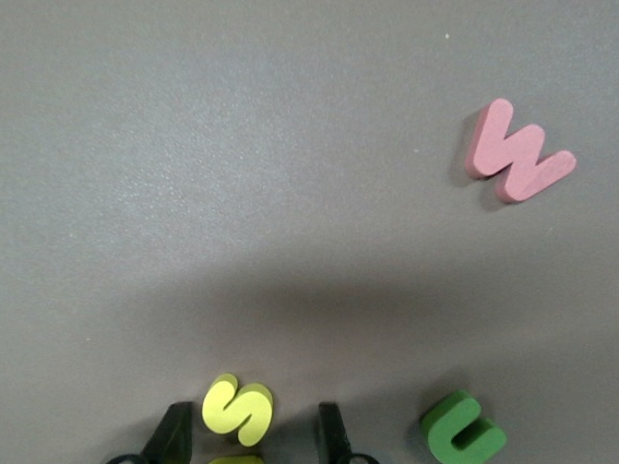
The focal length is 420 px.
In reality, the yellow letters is 1 inch wide.
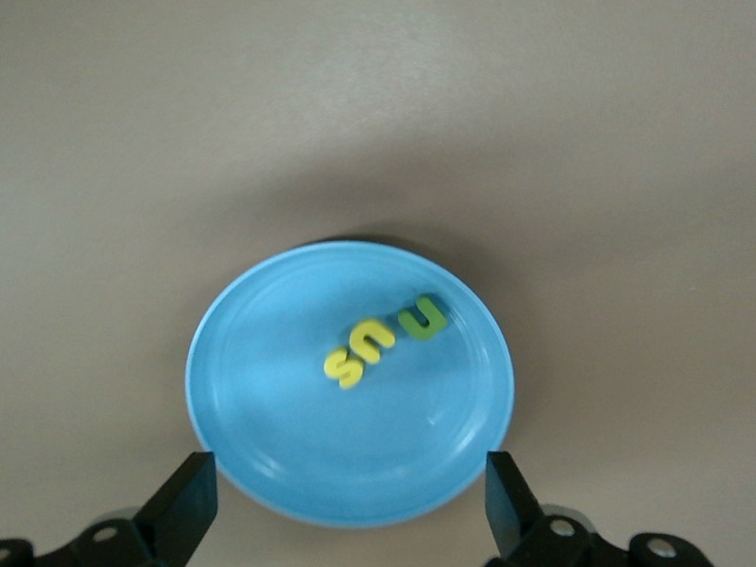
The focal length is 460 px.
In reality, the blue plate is 8 inches wide.
